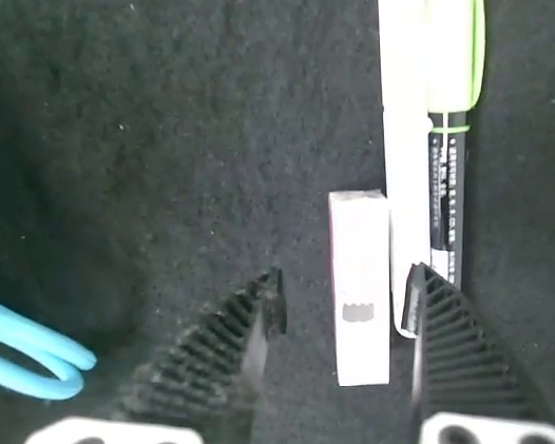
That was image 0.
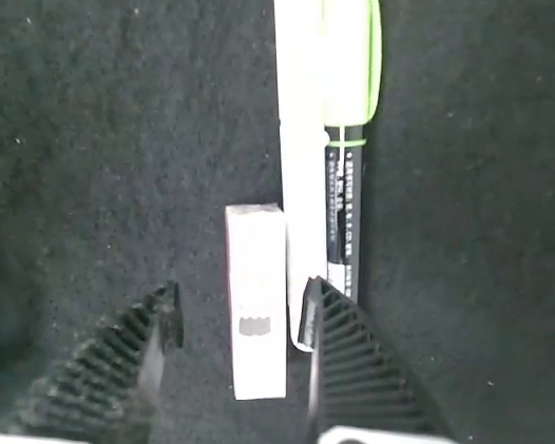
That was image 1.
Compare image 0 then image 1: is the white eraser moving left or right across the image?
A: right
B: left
B: left
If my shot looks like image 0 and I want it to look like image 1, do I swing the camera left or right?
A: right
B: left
A: right
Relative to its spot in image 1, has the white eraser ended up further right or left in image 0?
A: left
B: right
B: right
